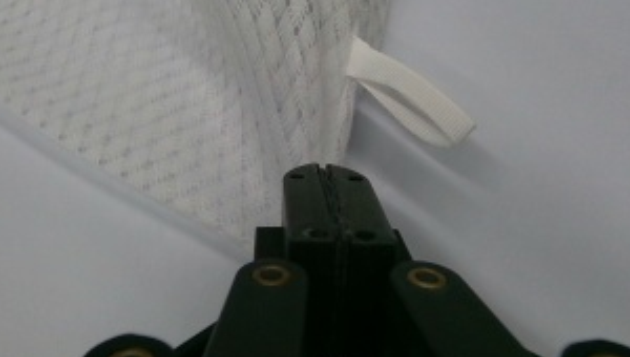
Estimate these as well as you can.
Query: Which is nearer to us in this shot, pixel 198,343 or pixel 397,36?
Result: Pixel 198,343.
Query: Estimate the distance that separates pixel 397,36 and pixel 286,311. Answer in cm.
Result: Around 12 centimeters.
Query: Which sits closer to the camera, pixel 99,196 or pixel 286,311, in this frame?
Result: Pixel 286,311.
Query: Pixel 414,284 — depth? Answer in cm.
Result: Around 7 centimeters.
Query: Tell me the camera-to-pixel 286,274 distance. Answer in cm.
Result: Around 7 centimeters.
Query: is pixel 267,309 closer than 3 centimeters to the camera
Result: No.
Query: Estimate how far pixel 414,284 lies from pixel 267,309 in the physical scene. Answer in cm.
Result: Around 2 centimeters.
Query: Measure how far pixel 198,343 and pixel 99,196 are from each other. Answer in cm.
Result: Around 7 centimeters.
